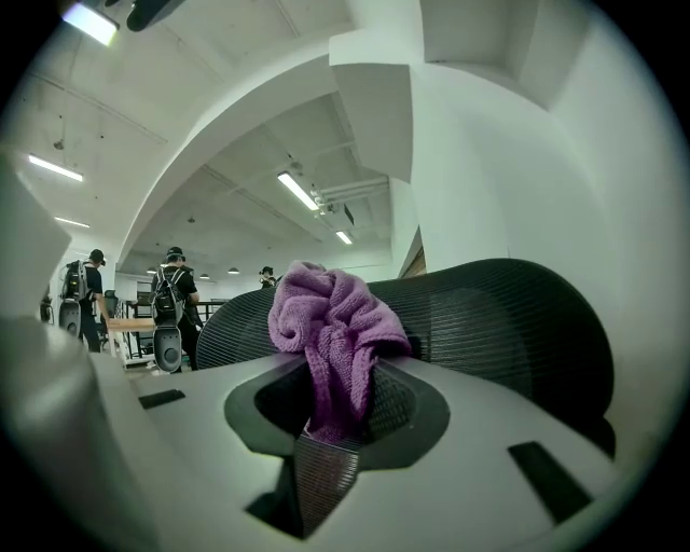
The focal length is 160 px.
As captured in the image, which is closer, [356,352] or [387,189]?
[356,352]

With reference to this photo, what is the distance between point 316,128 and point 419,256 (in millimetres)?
2115

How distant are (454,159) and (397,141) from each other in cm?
28.6

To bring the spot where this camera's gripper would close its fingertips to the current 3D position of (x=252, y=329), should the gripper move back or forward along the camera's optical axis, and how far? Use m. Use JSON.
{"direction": "forward", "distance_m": 0.063}

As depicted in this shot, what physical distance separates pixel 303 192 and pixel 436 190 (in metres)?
2.79

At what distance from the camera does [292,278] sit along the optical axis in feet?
0.36

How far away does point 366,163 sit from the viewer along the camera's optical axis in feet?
1.95

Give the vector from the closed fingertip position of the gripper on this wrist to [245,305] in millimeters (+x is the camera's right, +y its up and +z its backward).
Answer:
(-114, 10, -78)

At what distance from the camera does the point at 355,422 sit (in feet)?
0.27

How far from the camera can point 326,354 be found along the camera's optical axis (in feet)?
0.31

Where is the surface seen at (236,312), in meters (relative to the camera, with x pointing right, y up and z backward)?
(-0.130, -0.050, -0.178)

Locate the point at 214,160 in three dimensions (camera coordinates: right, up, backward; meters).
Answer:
(-2.139, 1.868, -1.986)

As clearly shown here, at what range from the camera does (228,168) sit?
2.26m

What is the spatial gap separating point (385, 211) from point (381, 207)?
243 millimetres

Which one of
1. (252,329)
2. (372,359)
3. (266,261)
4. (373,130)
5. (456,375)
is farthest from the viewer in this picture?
(266,261)

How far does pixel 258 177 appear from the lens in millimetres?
2600

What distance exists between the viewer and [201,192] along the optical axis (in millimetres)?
2653

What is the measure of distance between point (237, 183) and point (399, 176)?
344.5 cm

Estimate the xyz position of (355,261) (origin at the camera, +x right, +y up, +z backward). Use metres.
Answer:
(0.425, 0.329, -5.205)

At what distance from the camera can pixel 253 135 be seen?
1728mm

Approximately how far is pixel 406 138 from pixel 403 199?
0.91 meters

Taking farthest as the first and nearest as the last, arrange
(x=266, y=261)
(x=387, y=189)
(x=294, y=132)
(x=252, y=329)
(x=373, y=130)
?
(x=266, y=261), (x=387, y=189), (x=294, y=132), (x=373, y=130), (x=252, y=329)

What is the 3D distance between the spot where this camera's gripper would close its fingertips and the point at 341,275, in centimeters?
5.2

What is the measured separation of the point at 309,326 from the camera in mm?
99

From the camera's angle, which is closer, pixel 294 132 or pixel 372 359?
pixel 372 359

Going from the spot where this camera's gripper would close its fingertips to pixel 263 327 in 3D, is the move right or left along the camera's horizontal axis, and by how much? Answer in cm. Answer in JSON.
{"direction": "left", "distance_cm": 8.2}

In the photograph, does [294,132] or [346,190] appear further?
[346,190]
